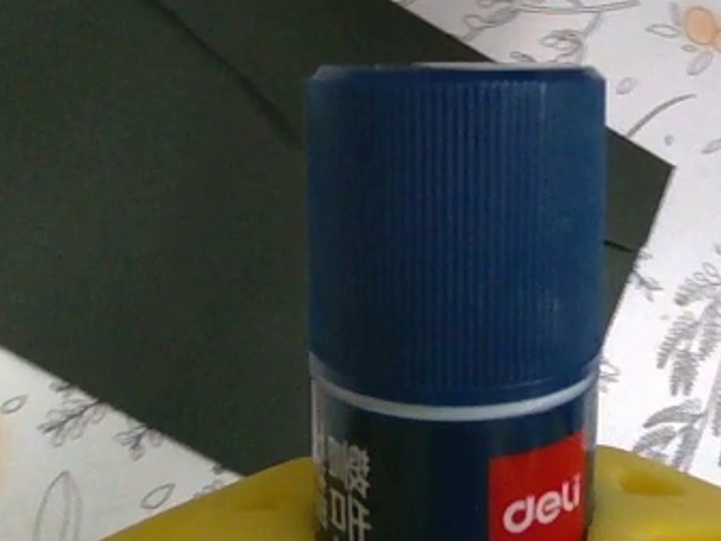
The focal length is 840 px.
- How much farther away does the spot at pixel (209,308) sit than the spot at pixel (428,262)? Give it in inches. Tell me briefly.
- Roughly 5.5 inches farther from the camera.
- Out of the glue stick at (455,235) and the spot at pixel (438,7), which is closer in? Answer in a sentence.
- It looks like the glue stick at (455,235) is nearer.
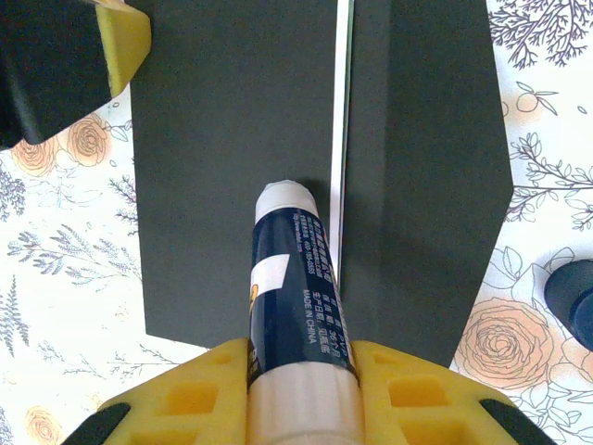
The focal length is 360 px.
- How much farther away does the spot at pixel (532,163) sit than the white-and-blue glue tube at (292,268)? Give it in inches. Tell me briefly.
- Roughly 1.4 inches farther from the camera.
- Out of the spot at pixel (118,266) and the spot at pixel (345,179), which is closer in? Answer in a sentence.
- It looks like the spot at pixel (345,179) is nearer.
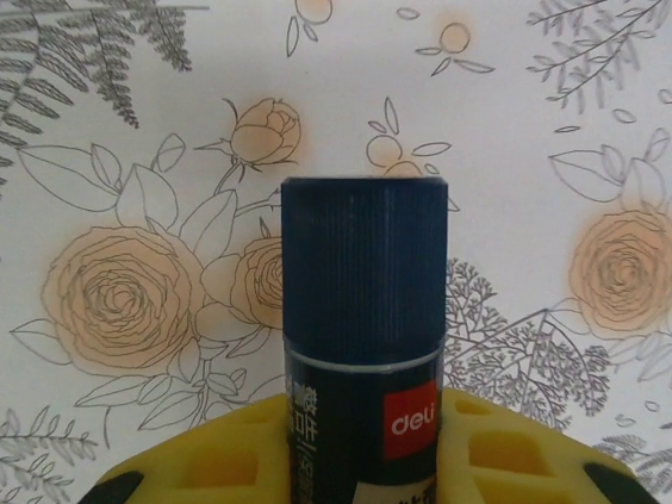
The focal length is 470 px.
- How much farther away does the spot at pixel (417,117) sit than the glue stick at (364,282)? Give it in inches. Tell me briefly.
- Roughly 2.7 inches farther from the camera.
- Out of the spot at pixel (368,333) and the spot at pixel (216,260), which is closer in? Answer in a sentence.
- It looks like the spot at pixel (368,333) is nearer.
